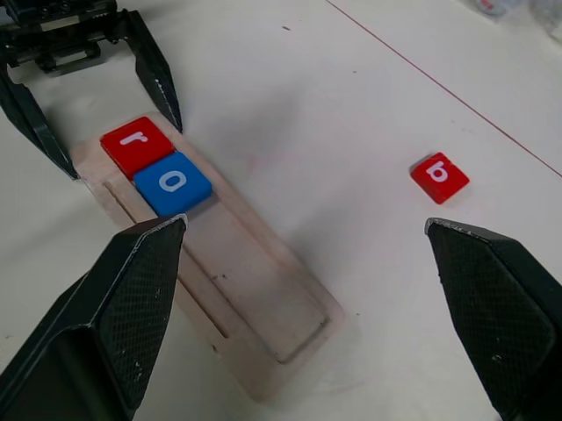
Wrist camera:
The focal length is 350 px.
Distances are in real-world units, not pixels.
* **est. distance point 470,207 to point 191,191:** 7.7 in
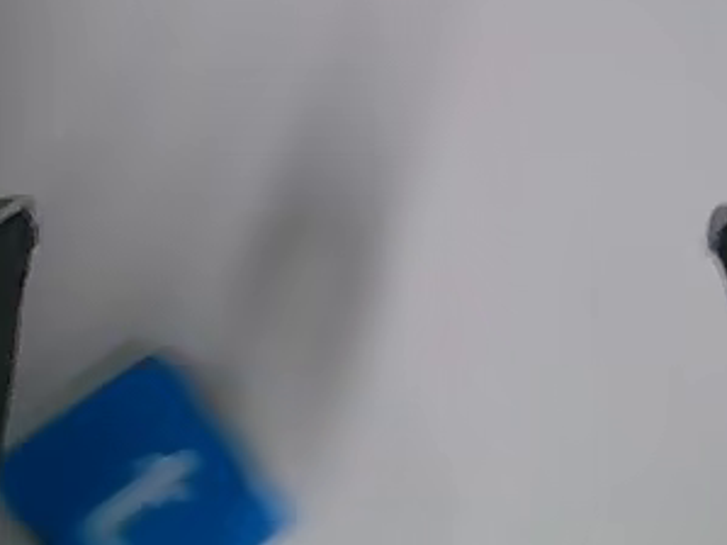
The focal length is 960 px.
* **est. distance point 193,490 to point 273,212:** 2.3 in
